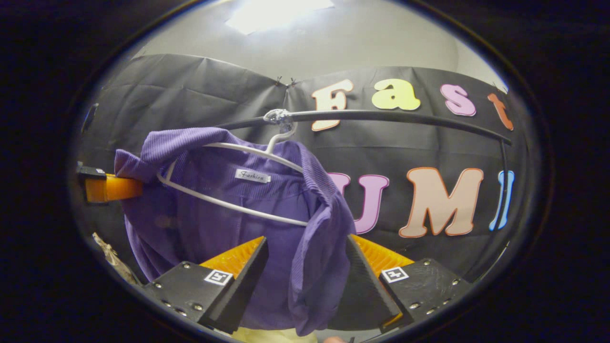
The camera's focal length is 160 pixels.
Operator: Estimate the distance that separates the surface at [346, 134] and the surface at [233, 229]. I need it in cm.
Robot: That's roughly 65.4 cm.
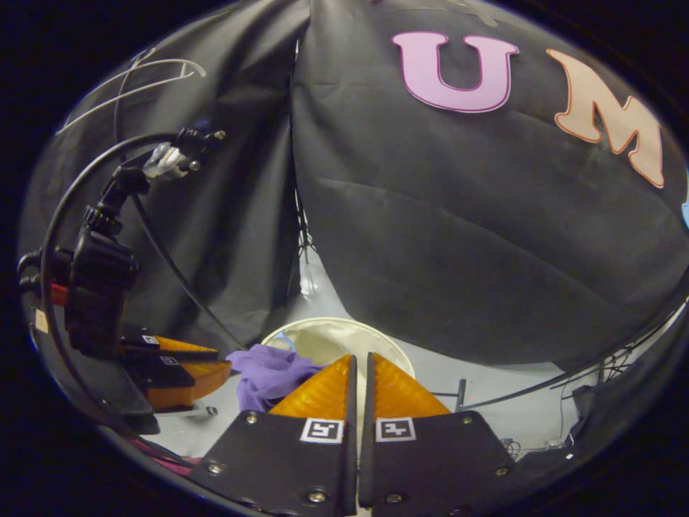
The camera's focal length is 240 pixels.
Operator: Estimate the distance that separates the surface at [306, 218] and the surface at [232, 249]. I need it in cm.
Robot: That's roughly 30.2 cm.
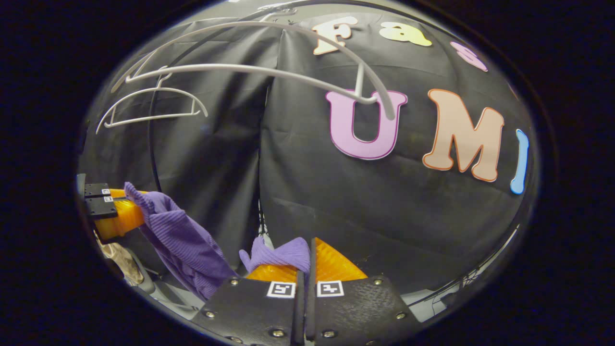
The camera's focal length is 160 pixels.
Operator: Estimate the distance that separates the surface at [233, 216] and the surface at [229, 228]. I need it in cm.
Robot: That's roughly 9.0 cm.
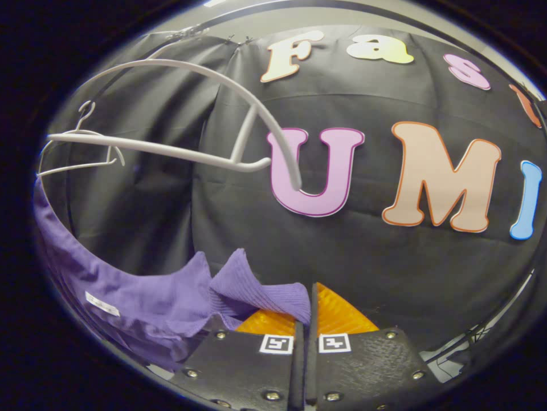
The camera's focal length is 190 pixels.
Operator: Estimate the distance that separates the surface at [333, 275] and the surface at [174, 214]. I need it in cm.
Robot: That's roughly 65.7 cm.
